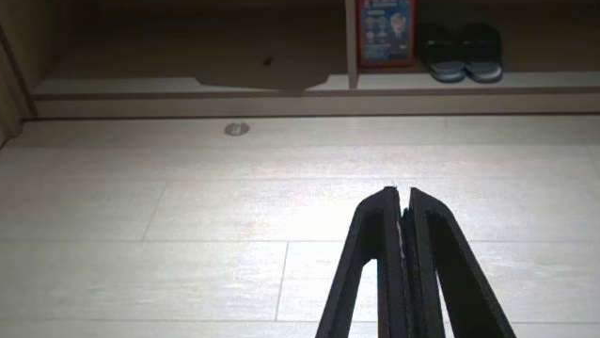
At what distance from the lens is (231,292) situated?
3.522ft

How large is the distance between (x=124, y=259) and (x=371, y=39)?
770 millimetres

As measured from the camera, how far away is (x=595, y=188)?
3.981 ft

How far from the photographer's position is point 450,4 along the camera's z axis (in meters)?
1.792

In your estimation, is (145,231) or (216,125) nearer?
(145,231)

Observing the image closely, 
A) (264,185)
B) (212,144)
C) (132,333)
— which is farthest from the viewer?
(212,144)

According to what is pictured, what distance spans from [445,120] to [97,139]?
32.67 inches

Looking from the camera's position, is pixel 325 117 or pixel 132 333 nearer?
pixel 132 333

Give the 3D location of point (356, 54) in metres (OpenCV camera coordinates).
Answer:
(0.135, -0.260, 1.428)

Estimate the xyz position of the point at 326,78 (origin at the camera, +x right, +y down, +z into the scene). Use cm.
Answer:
(7.1, -21.7, 151.9)

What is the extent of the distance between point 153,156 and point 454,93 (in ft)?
2.337

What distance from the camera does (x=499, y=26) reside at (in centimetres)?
167.0

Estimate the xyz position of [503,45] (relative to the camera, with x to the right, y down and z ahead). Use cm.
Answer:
(52.9, -31.7, 158.2)

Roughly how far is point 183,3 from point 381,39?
2.275 ft

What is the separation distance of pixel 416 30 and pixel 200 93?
0.574 meters

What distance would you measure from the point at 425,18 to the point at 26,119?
3.547 ft

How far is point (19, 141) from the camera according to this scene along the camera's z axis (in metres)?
1.541

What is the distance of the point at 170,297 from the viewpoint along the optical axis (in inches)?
42.58

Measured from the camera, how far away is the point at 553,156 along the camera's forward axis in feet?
4.316

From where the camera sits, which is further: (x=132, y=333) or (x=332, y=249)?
(x=332, y=249)

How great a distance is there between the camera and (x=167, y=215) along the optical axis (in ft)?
4.154

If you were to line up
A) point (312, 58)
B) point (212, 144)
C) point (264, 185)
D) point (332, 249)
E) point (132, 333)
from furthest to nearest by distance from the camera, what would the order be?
point (312, 58)
point (212, 144)
point (264, 185)
point (332, 249)
point (132, 333)

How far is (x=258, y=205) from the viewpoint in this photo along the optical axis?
4.144ft
